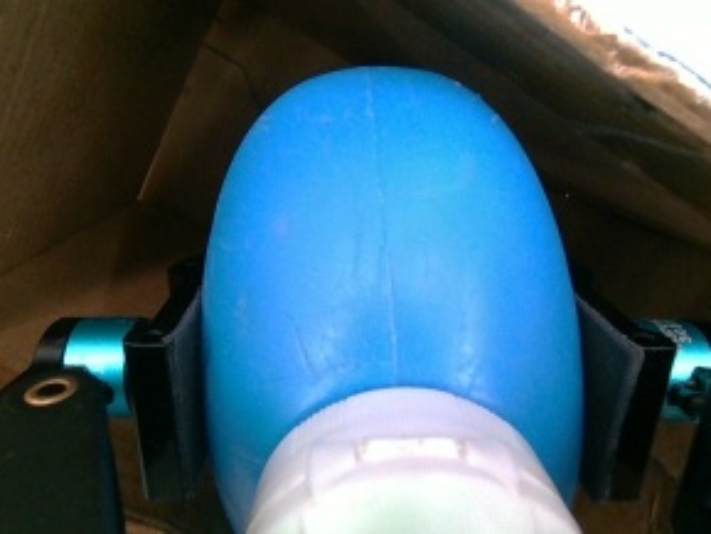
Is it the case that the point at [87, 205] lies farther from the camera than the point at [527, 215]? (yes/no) yes
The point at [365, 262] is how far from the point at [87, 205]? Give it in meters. about 0.13 m
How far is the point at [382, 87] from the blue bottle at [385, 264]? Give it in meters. about 0.03 m
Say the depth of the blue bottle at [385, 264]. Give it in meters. about 0.08 m
